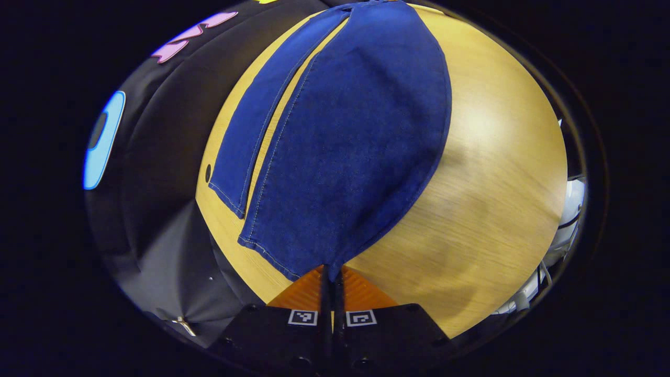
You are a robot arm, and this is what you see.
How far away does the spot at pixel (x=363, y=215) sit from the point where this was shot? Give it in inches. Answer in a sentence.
In this image, the depth of the spot at pixel (x=363, y=215) is roughly 5.1 in.

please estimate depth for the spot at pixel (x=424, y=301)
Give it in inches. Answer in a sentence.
The estimated depth of the spot at pixel (x=424, y=301) from the camera is 3.7 in.

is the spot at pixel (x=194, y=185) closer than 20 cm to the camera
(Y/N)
N.

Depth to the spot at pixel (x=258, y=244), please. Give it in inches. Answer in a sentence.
The spot at pixel (x=258, y=244) lies at roughly 8.1 in from the camera.

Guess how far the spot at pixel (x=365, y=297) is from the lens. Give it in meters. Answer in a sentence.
The estimated depth of the spot at pixel (x=365, y=297) from the camera is 0.080 m.

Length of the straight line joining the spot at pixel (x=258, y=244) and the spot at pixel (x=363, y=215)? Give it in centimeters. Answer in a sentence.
In the real scene, the spot at pixel (x=258, y=244) and the spot at pixel (x=363, y=215) are separated by 16.1 cm, point to point.

